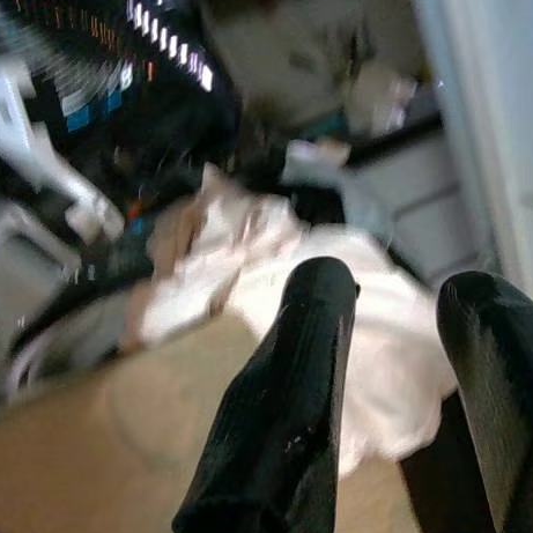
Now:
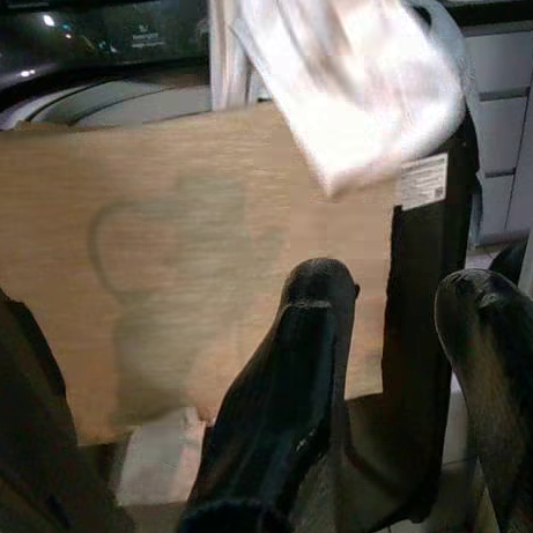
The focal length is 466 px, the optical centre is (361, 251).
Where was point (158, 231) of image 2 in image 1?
[149, 456]
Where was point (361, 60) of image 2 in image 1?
[288, 256]
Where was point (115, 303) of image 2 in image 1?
out of view
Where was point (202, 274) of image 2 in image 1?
hidden
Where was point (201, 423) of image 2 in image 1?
out of view
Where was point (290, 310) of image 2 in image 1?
on the gripper
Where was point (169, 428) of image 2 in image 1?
out of view
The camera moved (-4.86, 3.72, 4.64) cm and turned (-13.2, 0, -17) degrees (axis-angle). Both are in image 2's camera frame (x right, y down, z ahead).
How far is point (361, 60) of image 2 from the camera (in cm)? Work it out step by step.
Same point in image 1: (288, 256)
Lens distortion: small
Corrected for the turn = (288, 256) rotated by (13.2, 0, 17) degrees = (304, 126)
Shift in y = 126 − 60 = 66 px
Pixels from centre = 126 − 251 = -125 px
Depth = (focal length × move down − pixels from centre × move ahead) / shift = (466 × 3.72 − (-125) × 4.64) / 66 = (1733.52 − (-580)) / 66 = 2313.52 / 66 = 35.1 cm
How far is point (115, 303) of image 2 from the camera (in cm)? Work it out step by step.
Same point in image 1: out of view, so can't triangulate
Depth ≈ 39.1 cm
